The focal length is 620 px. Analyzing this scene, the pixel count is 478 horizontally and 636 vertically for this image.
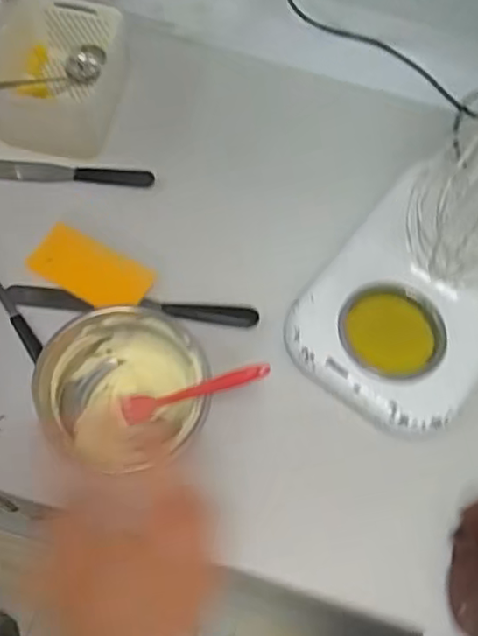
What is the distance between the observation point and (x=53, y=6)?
0.876m

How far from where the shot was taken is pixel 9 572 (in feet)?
4.166

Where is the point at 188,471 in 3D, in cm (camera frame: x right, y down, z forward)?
(-5.9, 17.9, 70.9)

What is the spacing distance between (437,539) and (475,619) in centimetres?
8.7

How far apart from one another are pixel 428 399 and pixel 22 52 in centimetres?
75.9

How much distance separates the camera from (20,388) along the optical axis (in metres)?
0.706

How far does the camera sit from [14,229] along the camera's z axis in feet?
2.681

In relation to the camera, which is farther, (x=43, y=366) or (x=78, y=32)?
(x=78, y=32)

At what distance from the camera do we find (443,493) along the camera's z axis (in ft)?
2.311

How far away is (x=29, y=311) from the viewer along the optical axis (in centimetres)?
76.0

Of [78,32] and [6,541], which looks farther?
[6,541]

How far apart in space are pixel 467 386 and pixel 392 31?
559 mm

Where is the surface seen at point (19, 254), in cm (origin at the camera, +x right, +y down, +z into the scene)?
(-28.2, -8.1, 79.2)

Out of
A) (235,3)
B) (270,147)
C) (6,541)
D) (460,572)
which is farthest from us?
(6,541)

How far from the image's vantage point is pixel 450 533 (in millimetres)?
688

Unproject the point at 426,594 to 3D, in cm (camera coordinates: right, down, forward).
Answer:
(20.5, 30.2, 66.6)

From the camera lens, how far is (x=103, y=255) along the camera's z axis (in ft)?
2.645

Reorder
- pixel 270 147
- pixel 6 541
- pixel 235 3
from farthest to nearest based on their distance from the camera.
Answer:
pixel 6 541, pixel 235 3, pixel 270 147

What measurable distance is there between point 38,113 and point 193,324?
0.368 meters

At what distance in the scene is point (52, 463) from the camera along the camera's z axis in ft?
2.108

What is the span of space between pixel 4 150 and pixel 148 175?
0.199 meters

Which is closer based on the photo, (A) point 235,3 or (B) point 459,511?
(B) point 459,511

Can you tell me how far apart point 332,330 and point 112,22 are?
0.525 m
